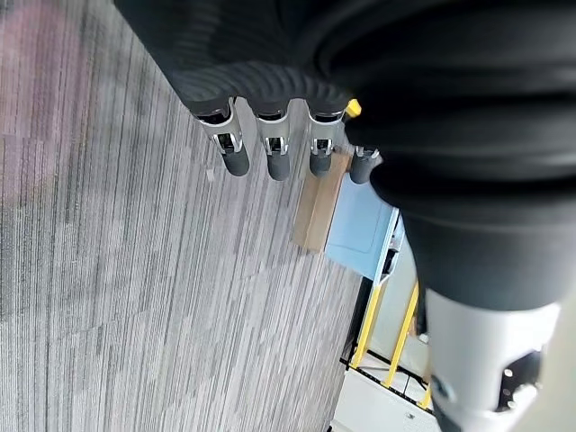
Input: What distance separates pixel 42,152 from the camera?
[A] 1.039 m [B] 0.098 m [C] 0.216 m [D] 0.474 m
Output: D
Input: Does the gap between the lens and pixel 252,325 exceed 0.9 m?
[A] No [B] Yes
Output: B
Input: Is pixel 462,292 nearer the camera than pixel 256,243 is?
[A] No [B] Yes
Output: B
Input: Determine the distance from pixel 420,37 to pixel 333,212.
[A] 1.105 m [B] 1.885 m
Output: A
